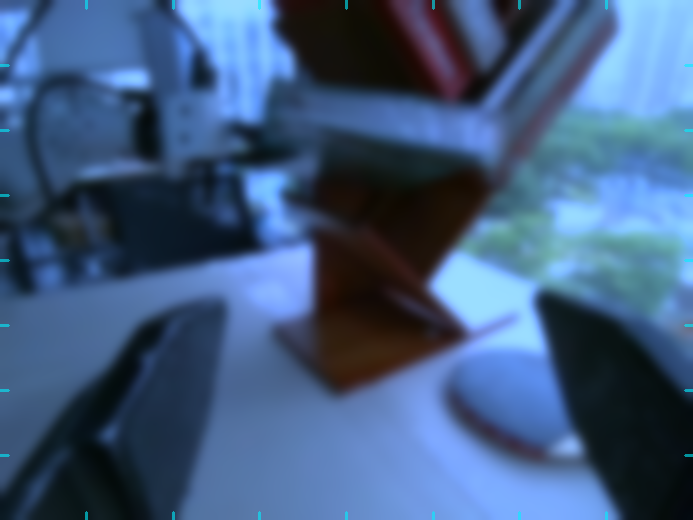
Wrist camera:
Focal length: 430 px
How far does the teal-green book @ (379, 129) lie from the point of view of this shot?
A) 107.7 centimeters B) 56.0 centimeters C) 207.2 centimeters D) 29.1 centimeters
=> D) 29.1 centimeters
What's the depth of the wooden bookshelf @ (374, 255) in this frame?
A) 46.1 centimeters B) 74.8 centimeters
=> A) 46.1 centimeters
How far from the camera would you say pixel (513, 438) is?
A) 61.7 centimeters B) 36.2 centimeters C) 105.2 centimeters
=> B) 36.2 centimeters
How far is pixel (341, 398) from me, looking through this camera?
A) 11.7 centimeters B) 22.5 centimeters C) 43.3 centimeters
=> C) 43.3 centimeters
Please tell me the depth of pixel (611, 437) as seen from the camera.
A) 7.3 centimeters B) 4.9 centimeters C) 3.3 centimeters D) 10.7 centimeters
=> A) 7.3 centimeters
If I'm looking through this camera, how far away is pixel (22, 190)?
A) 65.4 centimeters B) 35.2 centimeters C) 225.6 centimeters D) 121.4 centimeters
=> B) 35.2 centimeters
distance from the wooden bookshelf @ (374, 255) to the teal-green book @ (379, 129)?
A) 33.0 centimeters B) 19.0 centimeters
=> B) 19.0 centimeters
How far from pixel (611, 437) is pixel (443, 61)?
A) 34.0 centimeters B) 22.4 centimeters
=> A) 34.0 centimeters
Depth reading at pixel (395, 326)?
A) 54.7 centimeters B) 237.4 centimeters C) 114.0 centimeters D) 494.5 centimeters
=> A) 54.7 centimeters
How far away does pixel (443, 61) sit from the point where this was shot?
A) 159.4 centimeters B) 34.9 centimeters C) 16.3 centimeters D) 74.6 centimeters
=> B) 34.9 centimeters
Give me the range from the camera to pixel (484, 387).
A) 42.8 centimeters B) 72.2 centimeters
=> A) 42.8 centimeters
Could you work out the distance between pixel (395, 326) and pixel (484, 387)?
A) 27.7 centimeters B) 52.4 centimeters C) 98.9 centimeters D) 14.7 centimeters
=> D) 14.7 centimeters
